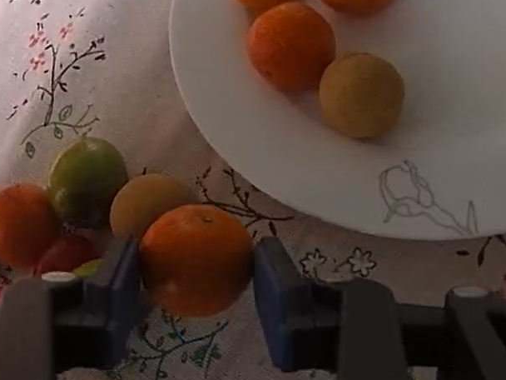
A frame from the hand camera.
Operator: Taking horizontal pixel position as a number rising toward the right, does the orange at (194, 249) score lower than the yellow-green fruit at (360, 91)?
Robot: Yes
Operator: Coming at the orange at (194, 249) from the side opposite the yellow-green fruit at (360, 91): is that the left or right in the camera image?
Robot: Left
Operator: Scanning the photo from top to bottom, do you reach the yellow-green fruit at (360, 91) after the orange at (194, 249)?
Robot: No
